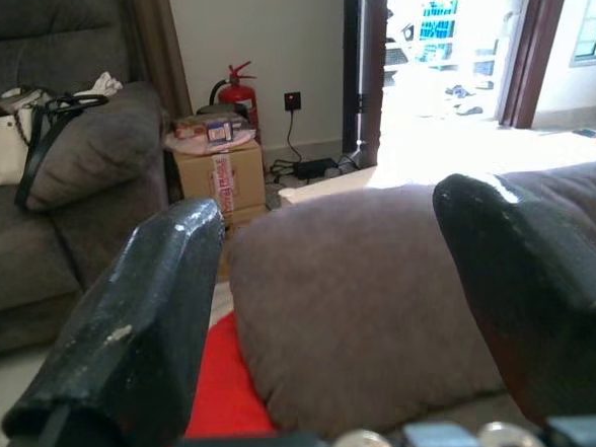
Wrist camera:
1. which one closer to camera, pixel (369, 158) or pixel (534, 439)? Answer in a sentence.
When pixel (369, 158) and pixel (534, 439) are compared by distance to the camera, the closer is pixel (534, 439).
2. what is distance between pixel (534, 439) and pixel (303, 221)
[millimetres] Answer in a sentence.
From pixel (534, 439) to pixel (303, 221) it is 408mm.
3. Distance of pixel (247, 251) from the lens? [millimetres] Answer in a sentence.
The depth of pixel (247, 251) is 450mm.
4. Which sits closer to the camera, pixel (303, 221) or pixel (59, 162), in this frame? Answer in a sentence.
Of pixel (303, 221) and pixel (59, 162), the one in front from the camera's view is pixel (303, 221).
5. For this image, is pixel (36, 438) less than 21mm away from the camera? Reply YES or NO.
NO
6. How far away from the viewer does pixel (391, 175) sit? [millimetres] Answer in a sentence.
From the lens, pixel (391, 175) is about 1057mm away.
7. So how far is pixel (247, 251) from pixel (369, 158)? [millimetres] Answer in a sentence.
Going straight from pixel (247, 251) to pixel (369, 158) covers 746mm.
